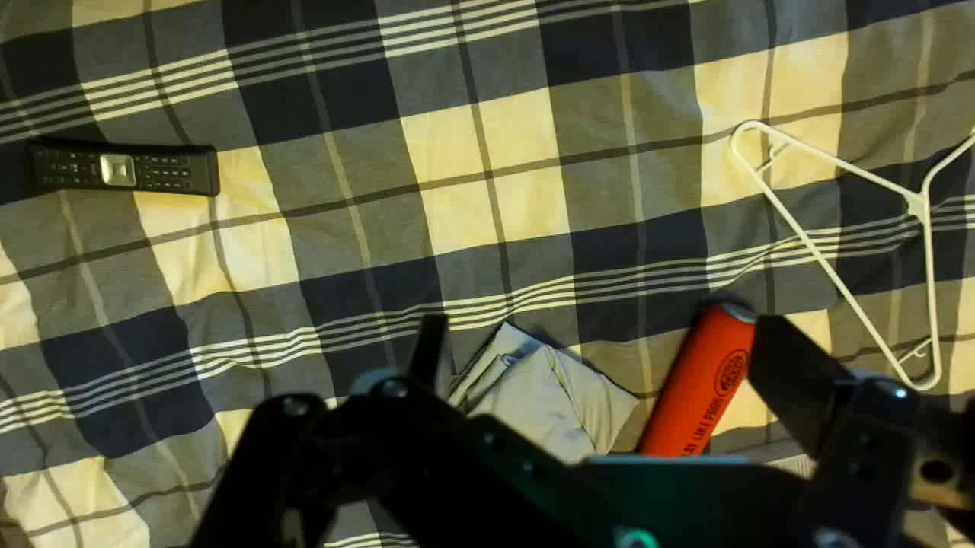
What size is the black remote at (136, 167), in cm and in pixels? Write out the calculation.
True size ≈ 19.4 cm
Edges: (32, 165), (217, 170)
Apparent size = √((217 − 32)² + (170 − 165)²) = 185 px
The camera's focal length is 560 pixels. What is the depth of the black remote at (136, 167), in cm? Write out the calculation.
Depth = focal length × true size / apparent size = 560 × 19.4 / 185 = 58.7 cm
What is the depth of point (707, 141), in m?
0.604
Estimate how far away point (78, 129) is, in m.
0.597
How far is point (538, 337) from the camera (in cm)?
68.1
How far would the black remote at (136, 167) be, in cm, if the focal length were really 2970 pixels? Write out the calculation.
Depth = focal length × true size / apparent size = 2970 × 19.4 / 185 = 311.4 cm
